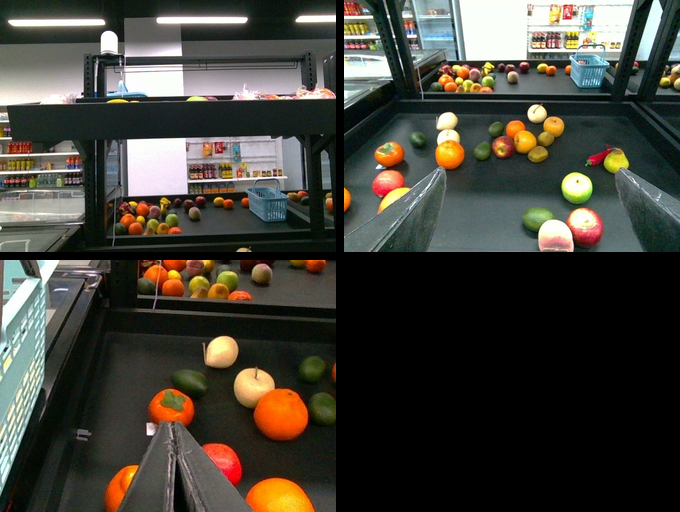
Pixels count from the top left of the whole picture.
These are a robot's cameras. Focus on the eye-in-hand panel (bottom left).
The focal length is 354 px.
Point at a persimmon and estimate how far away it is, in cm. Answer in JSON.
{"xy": [172, 405], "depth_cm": 66.1}
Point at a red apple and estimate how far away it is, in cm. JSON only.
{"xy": [225, 461], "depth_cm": 54.5}
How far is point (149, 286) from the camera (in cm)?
120.9
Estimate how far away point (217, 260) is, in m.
1.617
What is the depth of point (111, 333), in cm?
101.1
